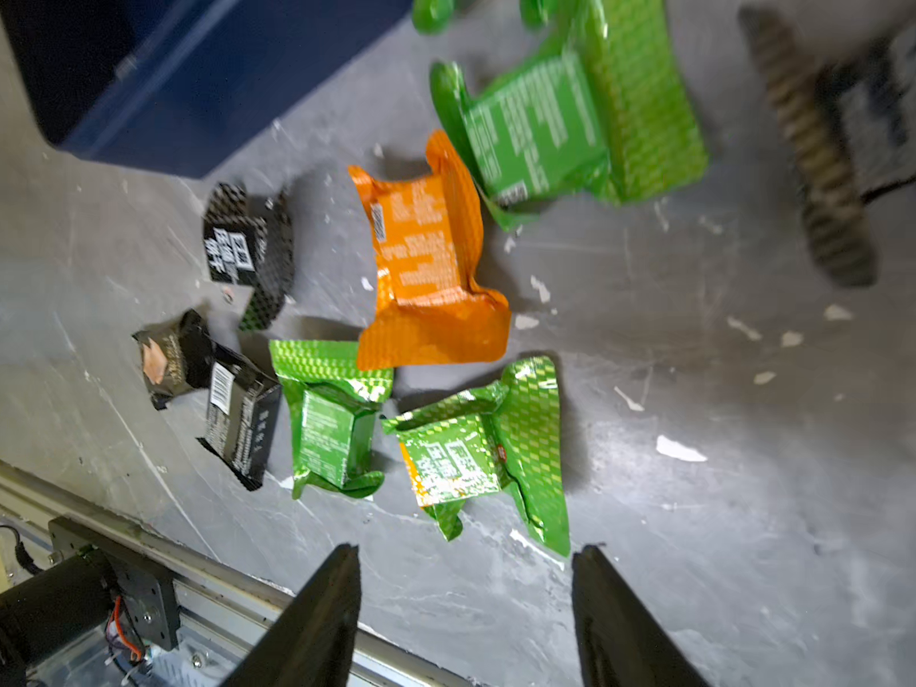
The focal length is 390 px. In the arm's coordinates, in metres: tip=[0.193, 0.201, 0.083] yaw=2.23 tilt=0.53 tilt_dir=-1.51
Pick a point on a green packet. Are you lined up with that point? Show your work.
Green packet: pixel (483, 453)
Spot straight below the gripper: (528, 458)
Offset right in the image ≈ -0.017 m
Offset up in the image ≈ -0.001 m
Image right, in the arm's axes = (cos(yaw), sin(yaw)) = (cos(2.23), sin(2.23)) = (-0.612, 0.790)
Image up, in the arm's axes = (-sin(yaw), cos(yaw)) = (-0.790, -0.612)
Move = offset right × image right + offset up × image up = -0.017 × (-0.612, 0.790) + (-0.001) × (-0.790, -0.612) = (0.011, -0.013) m
Goal = tip + move = (0.193, 0.201) + (0.011, -0.013) = (0.204, 0.188) m
Distance to move = √(0.011² + (-0.013)²) = 0.017 m
Lined up (within 0.02 m)? 0.017 < 0.02, so yes
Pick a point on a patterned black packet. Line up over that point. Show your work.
Patterned black packet: pixel (243, 250)
Spot straight below the gripper: (528, 458)
Offset right in the image ≈ -0.145 m
Offset up in the image ≈ 0.076 m
Image right, in the arm's axes = (cos(yaw), sin(yaw)) = (cos(2.23), sin(2.23)) = (-0.612, 0.790)
Image up, in the arm's axes = (-sin(yaw), cos(yaw)) = (-0.790, -0.612)
Move = offset right × image right + offset up × image up = -0.145 × (-0.612, 0.790) + 0.076 × (-0.790, -0.612) = (0.029, -0.161) m
Goal = tip + move = (0.193, 0.201) + (0.029, -0.161) = (0.222, 0.040) m
Distance to move = √(0.029² + (-0.161)²) = 0.164 m
Lined up before moving (within 0.02 m)? 0.164 ≥ 0.02, so no
